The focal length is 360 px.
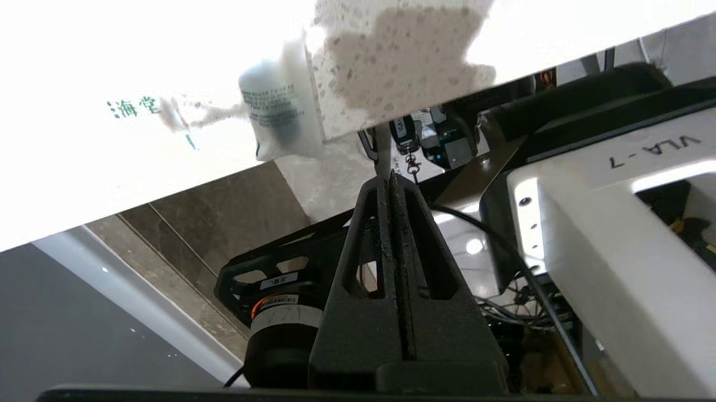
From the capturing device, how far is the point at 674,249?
0.707 ft

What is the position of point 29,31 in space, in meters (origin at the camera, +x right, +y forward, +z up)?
(-0.139, 0.154, 0.073)

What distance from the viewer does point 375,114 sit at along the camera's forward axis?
183mm

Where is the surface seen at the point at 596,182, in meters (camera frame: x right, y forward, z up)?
(0.179, 0.272, 0.017)

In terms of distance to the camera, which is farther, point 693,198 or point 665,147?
point 693,198

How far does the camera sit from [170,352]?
0.71 m

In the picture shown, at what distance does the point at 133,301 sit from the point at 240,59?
604mm

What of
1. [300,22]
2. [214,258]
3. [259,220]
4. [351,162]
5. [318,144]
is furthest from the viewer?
[351,162]

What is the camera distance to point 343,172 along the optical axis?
113.0cm

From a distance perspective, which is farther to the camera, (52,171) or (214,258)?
(214,258)

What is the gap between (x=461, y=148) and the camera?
84.3cm

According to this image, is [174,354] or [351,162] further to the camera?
[351,162]

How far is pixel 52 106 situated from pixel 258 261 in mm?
212

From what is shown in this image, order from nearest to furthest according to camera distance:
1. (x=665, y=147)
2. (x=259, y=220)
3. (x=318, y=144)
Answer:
1. (x=318, y=144)
2. (x=665, y=147)
3. (x=259, y=220)

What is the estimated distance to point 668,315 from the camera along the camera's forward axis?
0.637ft

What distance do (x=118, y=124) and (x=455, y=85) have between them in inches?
6.58

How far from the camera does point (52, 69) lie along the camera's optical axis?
0.16 meters

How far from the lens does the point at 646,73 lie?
14.16 inches

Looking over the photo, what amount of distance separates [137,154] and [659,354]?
11.98 inches

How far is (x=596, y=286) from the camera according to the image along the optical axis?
254mm

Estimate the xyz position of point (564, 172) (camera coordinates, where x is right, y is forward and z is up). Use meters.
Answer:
(0.165, 0.291, 0.026)

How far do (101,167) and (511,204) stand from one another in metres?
0.31
